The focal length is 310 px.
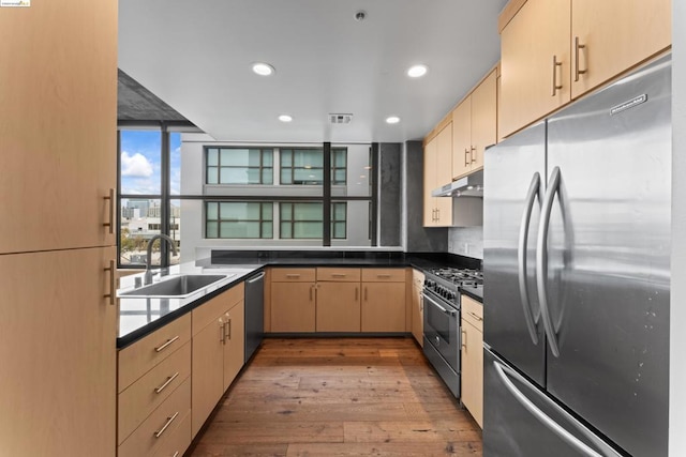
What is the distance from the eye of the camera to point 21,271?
0.75 m

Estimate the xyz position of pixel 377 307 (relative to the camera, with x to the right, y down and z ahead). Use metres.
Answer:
(0.40, 0.91, 3.55)

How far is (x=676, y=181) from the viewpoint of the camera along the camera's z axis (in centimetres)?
51

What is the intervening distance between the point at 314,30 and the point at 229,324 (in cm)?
206

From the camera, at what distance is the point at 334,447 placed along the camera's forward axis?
1810mm

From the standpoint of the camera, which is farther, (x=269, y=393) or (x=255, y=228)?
(x=255, y=228)

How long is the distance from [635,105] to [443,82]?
1.81 metres

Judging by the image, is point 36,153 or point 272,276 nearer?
point 36,153

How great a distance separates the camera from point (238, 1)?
1553 millimetres

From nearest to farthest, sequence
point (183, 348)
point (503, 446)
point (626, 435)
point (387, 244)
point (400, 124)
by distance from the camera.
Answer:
point (626, 435) → point (503, 446) → point (183, 348) → point (400, 124) → point (387, 244)

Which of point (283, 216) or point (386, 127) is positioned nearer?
point (386, 127)

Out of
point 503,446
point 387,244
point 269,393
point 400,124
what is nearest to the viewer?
point 503,446

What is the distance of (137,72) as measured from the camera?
223 centimetres

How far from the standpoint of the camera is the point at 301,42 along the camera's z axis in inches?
74.0

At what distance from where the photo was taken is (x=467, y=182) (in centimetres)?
219

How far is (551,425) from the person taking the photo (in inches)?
40.3

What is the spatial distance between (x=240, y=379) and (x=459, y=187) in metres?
2.36

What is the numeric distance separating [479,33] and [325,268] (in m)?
2.58

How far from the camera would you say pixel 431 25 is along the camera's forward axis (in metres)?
1.72

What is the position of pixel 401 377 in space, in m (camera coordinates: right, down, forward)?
(0.50, 1.28, 2.67)

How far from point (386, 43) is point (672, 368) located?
1949 millimetres

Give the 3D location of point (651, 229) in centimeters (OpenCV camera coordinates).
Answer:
(72, 0, 73)

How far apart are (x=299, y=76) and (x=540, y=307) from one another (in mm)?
2121
